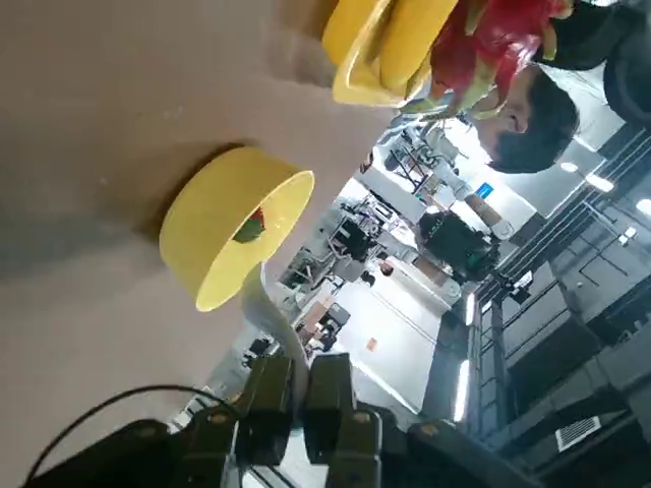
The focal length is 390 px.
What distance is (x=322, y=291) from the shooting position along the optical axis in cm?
274.7

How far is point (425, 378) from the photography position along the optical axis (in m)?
6.887

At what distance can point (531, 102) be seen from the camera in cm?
81.8

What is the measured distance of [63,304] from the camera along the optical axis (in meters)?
0.213

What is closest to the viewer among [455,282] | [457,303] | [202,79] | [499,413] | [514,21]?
[202,79]

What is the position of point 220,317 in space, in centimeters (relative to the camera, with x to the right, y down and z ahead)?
(-15.2, 9.8, 55.2)

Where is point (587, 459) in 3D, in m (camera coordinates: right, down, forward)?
(2.600, 2.122, 3.921)

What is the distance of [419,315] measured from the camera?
7197mm

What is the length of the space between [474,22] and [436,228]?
187.0cm

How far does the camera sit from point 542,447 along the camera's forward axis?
425.9 centimetres

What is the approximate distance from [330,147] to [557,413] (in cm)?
466.2

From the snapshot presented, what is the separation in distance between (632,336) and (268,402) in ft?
15.793

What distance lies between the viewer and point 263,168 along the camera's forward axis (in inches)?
9.18

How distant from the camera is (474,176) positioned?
22.468ft

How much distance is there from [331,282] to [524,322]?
318.4cm

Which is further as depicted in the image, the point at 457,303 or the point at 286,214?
the point at 457,303

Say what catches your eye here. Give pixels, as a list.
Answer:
- spoon (274,317)

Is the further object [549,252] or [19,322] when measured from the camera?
[549,252]
